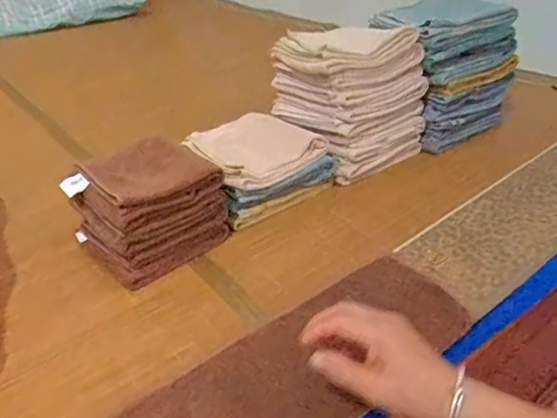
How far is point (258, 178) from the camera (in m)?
0.74
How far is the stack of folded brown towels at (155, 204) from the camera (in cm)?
66.3
